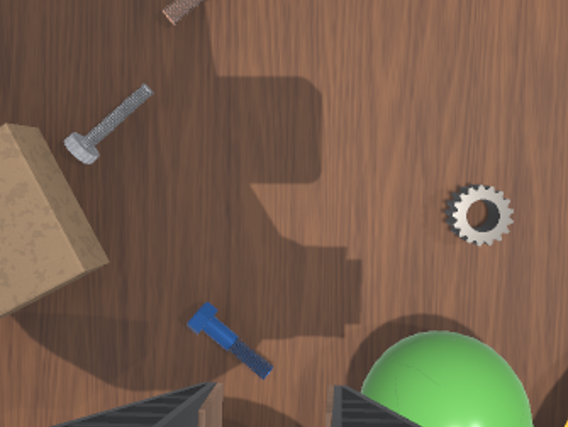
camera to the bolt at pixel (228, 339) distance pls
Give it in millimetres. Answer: 247 mm
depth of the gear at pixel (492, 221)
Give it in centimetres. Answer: 23.0 cm
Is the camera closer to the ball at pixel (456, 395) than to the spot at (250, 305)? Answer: yes
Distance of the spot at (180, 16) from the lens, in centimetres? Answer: 24.3 cm
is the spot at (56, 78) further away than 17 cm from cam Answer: yes
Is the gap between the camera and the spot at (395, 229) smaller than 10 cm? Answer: no
